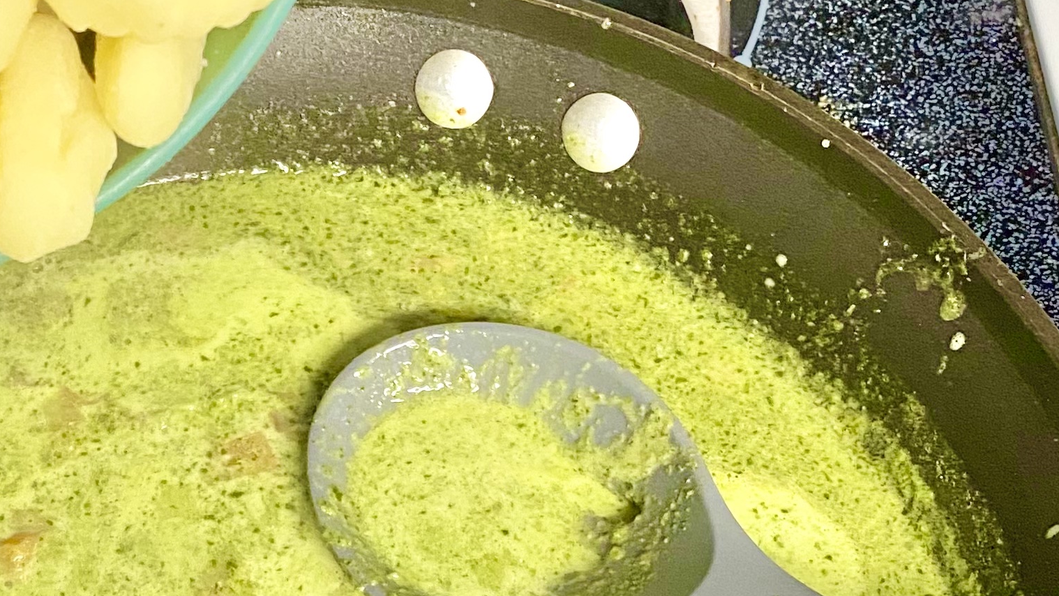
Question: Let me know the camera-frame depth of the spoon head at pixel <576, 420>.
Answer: 0.391 m

